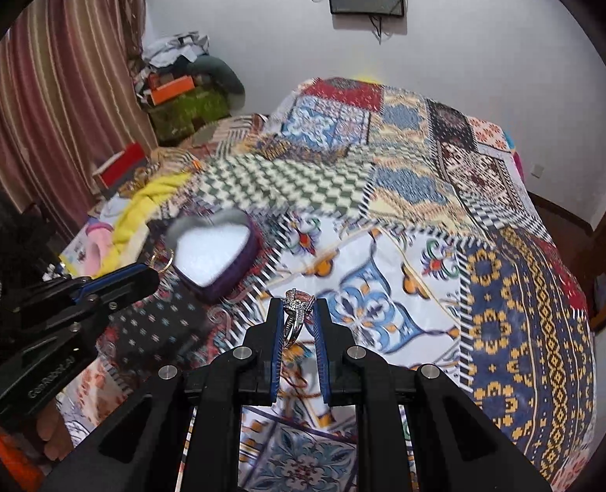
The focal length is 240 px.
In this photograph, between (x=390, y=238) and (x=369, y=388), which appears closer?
(x=369, y=388)

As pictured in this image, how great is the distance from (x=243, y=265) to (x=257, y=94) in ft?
5.40

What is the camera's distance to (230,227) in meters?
0.26

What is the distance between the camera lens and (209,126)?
3.392 ft

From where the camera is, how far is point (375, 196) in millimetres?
275

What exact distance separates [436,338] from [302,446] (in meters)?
0.14

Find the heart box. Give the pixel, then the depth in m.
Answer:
(215, 254), 0.232 m

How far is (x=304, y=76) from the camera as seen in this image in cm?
124.8

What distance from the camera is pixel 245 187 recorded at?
1.075 feet

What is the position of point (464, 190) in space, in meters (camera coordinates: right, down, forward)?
(0.324, -0.111, 0.394)

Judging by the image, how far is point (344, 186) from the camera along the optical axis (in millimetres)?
292

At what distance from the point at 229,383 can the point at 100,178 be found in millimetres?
1216

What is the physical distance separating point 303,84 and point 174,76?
3.327 ft

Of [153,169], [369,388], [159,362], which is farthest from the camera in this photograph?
[153,169]

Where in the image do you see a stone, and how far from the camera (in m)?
[298, 301], 0.127 m

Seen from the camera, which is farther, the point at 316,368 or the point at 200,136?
the point at 200,136

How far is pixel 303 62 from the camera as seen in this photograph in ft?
3.84

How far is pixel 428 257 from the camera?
218mm

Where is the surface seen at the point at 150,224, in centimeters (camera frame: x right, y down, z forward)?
(-23.4, -3.3, 31.7)
